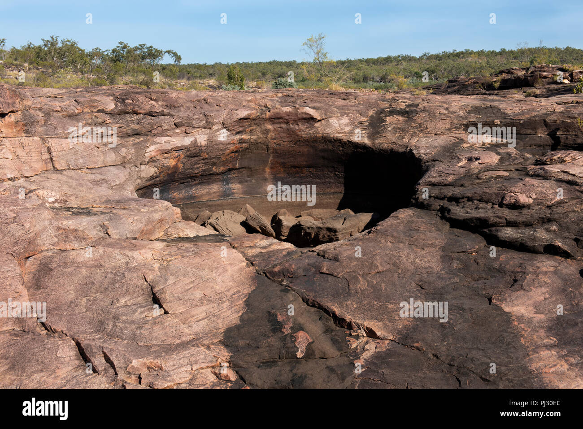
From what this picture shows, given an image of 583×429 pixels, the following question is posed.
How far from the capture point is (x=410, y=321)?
14.2 feet

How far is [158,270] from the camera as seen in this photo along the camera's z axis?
491 centimetres

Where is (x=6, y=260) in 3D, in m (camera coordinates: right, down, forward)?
(-3.05, 0.49, 4.54)

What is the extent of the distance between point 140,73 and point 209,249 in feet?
65.4

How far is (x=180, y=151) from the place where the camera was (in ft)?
28.5

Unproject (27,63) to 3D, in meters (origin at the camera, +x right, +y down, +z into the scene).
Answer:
(-15.03, -8.58, 24.23)

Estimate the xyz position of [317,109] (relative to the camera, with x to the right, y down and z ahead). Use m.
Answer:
(0.59, -2.35, 9.54)

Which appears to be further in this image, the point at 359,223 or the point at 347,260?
the point at 359,223

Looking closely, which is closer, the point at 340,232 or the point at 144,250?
the point at 144,250

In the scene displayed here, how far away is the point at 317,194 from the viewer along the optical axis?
34.8 feet

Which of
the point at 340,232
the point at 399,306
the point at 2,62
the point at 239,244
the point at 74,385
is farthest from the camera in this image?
the point at 2,62

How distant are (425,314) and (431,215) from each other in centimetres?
218

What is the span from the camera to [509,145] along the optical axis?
8.02m

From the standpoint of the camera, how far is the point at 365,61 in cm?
4725

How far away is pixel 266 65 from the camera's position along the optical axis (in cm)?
4947

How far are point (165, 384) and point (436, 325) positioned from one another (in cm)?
262

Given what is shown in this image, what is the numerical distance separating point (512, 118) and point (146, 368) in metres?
8.25

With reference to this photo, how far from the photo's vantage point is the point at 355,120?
948 cm

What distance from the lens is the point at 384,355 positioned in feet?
12.9

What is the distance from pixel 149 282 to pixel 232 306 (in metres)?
1.01

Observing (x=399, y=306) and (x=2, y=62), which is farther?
(x=2, y=62)

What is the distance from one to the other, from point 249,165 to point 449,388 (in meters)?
7.25

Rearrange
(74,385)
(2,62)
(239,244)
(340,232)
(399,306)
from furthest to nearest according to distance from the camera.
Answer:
(2,62), (340,232), (239,244), (399,306), (74,385)
